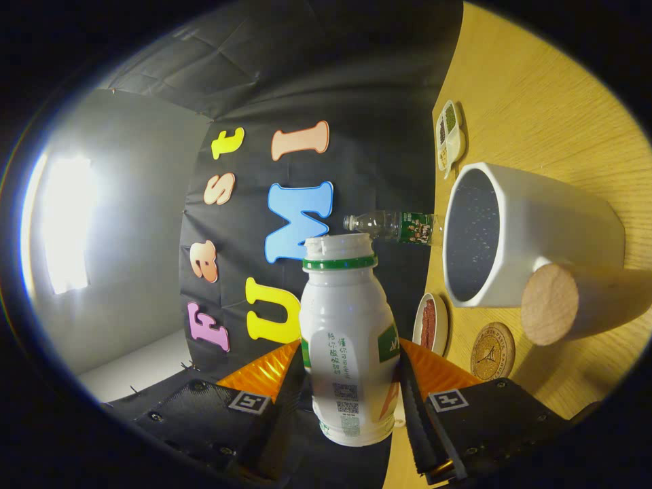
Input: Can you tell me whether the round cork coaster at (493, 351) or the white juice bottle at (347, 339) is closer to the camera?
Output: white juice bottle
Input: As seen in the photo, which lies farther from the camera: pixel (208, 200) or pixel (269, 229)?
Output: pixel (208, 200)
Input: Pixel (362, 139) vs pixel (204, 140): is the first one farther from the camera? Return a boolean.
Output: false
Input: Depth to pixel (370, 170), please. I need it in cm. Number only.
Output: 75.6
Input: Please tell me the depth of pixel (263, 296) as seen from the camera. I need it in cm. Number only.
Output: 92.5
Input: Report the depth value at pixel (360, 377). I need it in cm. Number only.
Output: 8.8
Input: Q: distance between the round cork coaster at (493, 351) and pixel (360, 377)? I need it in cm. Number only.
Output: 13.9
